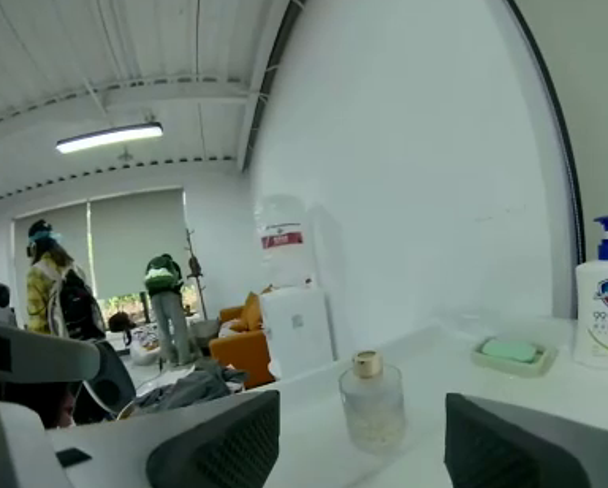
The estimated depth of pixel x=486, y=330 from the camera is 35cm.
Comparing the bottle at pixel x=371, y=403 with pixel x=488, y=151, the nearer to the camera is the bottle at pixel x=371, y=403.
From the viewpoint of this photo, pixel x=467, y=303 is 44cm away.
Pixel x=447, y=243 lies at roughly 49cm from the camera.
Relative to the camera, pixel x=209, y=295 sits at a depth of 394cm.
